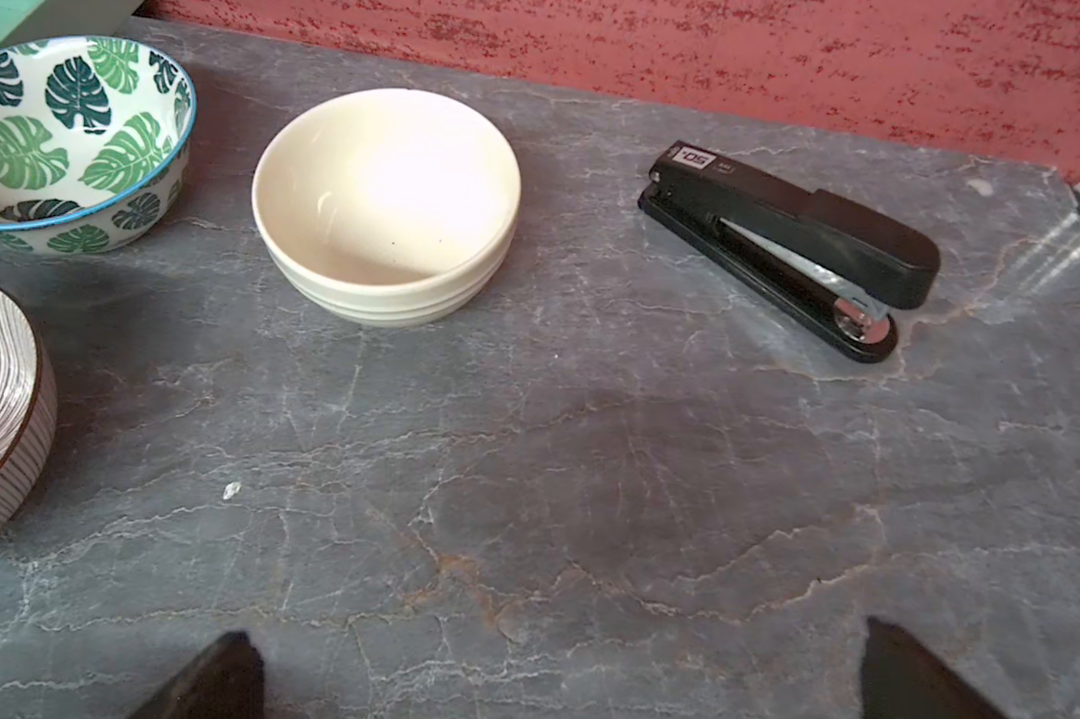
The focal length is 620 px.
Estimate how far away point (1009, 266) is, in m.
0.366
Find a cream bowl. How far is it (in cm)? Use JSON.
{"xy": [386, 181], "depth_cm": 31.8}
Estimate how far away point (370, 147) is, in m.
0.308
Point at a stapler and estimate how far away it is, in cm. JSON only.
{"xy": [831, 258], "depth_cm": 29.9}
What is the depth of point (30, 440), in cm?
20.4
